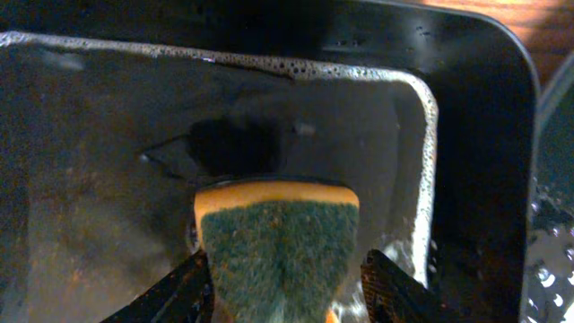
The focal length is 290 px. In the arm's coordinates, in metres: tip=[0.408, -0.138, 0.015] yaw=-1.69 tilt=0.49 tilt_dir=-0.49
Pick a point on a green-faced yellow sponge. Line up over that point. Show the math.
Green-faced yellow sponge: pixel (279, 242)
Going straight down, the gripper lands at: (286, 265)
Offset right in the picture ≈ -0.004 m
Offset up in the picture ≈ 0.012 m
Picture right, in the arm's axes = (cos(yaw), sin(yaw)) = (cos(-1.69), sin(-1.69)) = (-0.119, -0.993)
Picture up, in the arm's axes = (-sin(yaw), cos(yaw)) = (0.993, -0.119)
Move = offset right × picture right + offset up × picture up = -0.004 × (-0.119, -0.993) + 0.012 × (0.993, -0.119) = (0.012, 0.003) m
New position = tip + move = (0.408, -0.138) + (0.012, 0.003) = (0.420, -0.135) m
Length of the move = √(0.012² + 0.003²) = 0.012 m
Already lined up (within 0.02 m)? 0.012 < 0.02, so yes
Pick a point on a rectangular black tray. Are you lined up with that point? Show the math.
Rectangular black tray: pixel (484, 108)
Going straight down, the gripper lands at: (286, 265)
Offset right in the picture ≈ 0.069 m
Offset up in the picture ≈ 0.054 m
Picture right, in the arm's axes = (cos(yaw), sin(yaw)) = (cos(-1.69), sin(-1.69)) = (-0.119, -0.993)
Picture up, in the arm's axes = (-sin(yaw), cos(yaw)) = (0.993, -0.119)
Move = offset right × picture right + offset up × picture up = 0.069 × (-0.119, -0.993) + 0.054 × (0.993, -0.119) = (0.045, -0.075) m
New position = tip + move = (0.408, -0.138) + (0.045, -0.075) = (0.453, -0.213) m
Length of the move = √(0.045² + (-0.075)²) = 0.087 m
Lined up (within 0.02 m)? 0.087 ≥ 0.02, so no
